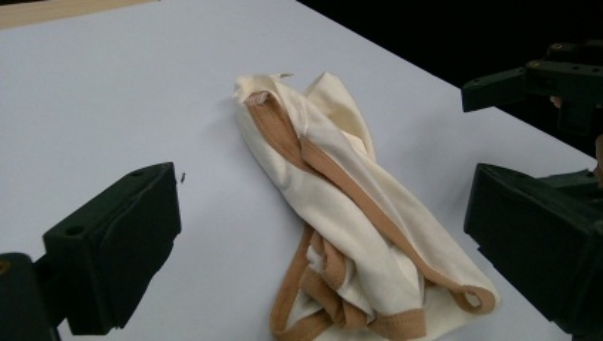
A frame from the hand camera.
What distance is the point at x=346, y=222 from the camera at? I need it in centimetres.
16.8 cm from the camera.
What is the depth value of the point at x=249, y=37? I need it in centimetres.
The point at x=249, y=37 sits about 36.7 cm away.
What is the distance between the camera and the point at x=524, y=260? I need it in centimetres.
About 6.6 cm.
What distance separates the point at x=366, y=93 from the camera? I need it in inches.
I'd estimate 13.3 in.
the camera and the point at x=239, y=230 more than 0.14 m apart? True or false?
True
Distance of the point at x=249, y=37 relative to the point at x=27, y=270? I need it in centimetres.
Around 36.1 cm, point to point.
